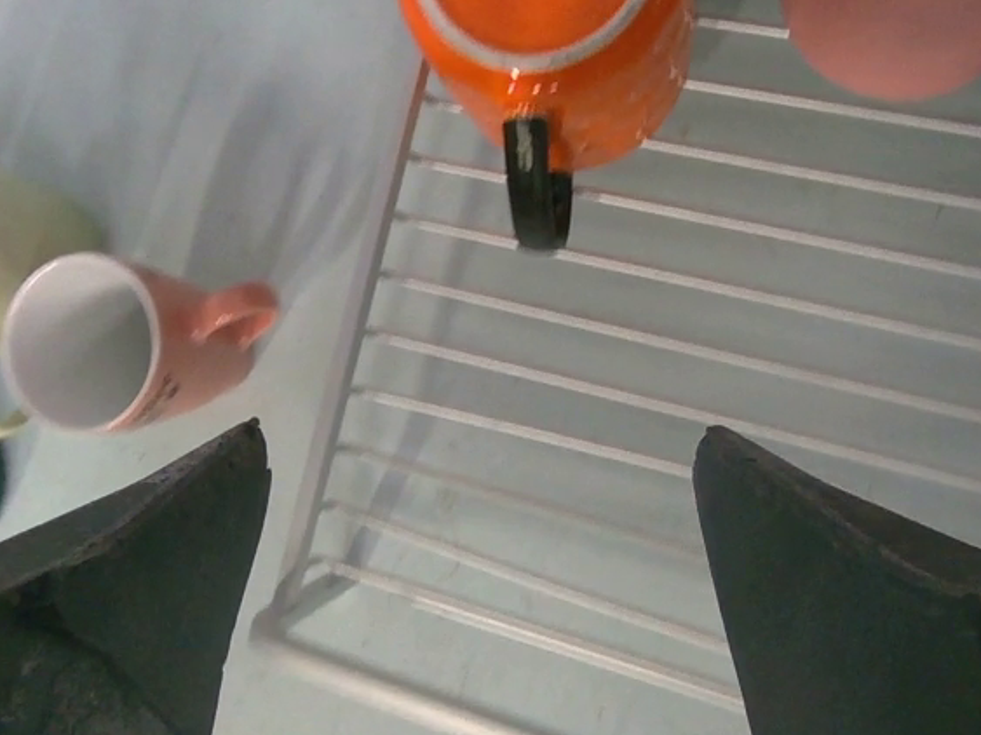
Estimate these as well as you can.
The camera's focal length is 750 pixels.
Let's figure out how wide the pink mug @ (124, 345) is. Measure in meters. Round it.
0.06
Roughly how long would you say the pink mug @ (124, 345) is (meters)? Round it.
0.10
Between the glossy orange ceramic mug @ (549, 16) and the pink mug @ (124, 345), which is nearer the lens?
glossy orange ceramic mug
